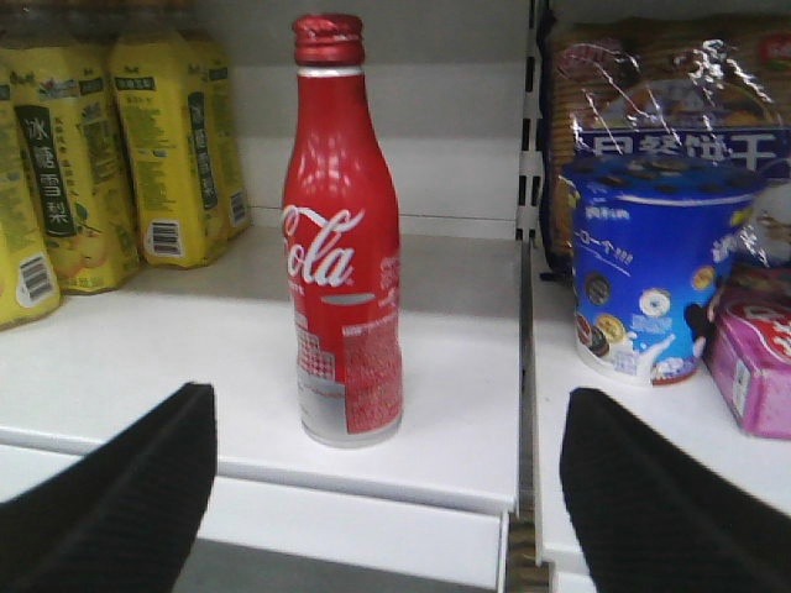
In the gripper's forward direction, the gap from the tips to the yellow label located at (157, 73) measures 15 in.
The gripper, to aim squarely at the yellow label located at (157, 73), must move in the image up.
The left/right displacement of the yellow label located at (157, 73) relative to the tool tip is 7 in to the left.
